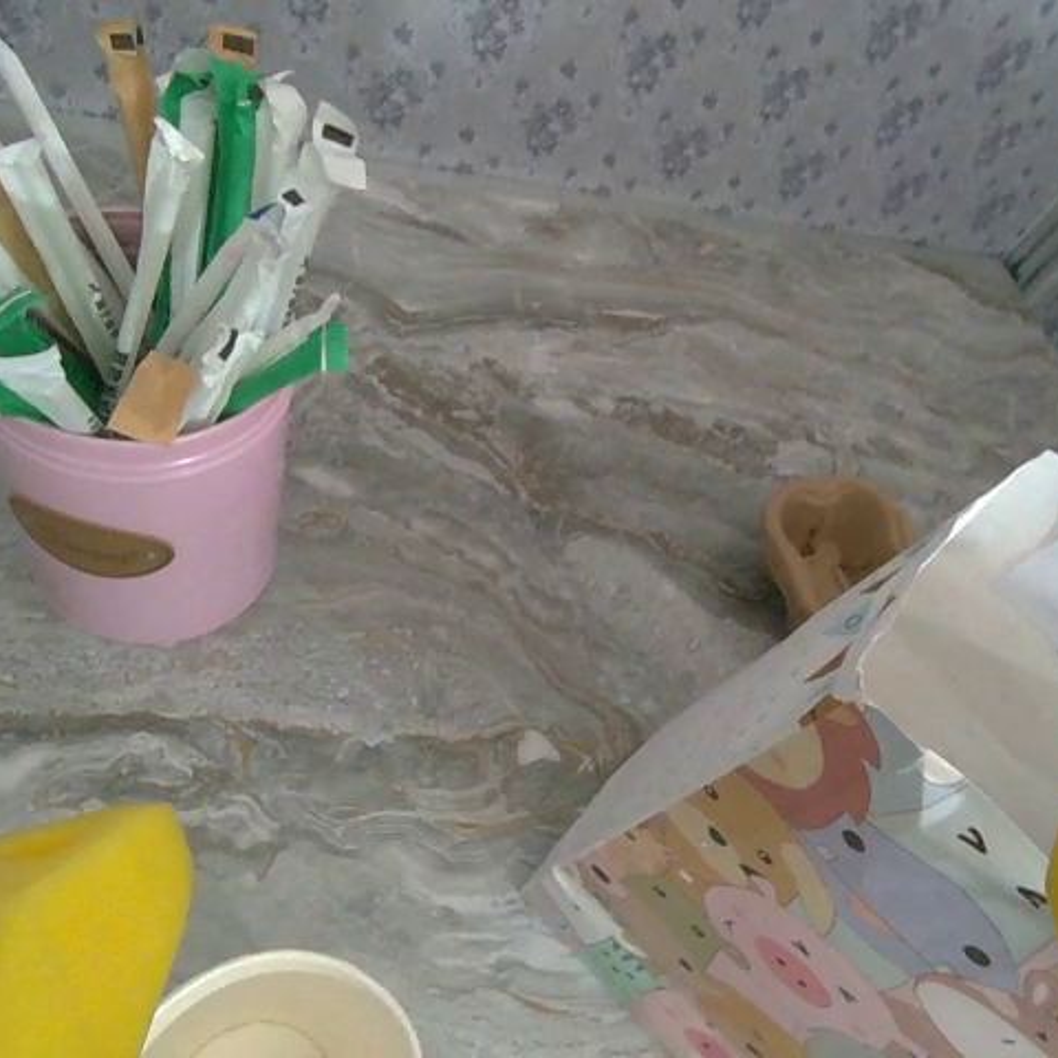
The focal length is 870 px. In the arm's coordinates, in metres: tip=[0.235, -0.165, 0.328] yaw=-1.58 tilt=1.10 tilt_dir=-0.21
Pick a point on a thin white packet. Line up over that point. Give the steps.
Thin white packet: at (18, 82)
Spot straight below the gripper: (347, 1034)
Error right in the image ≈ -0.158 m
Error up in the image ≈ 0.238 m
Image right, in the arm's axes = (cos(yaw), sin(yaw)) = (cos(-1.58), sin(-1.58)) = (-0.009, -1.000)
Image up, in the arm's axes = (-sin(yaw), cos(yaw)) = (1.000, -0.009)
Move = error right × image right + error up × image up = -0.158 × (-0.009, -1.000) + 0.238 × (1.000, -0.009) = (0.239, 0.156) m
Goal = tip + move = (0.235, -0.165) + (0.239, 0.156) = (0.474, -0.009) m
Length of the move = √(0.239² + 0.156²) = 0.285 m
Lined up already (within 0.02 m)? 0.285 ≥ 0.02, so no
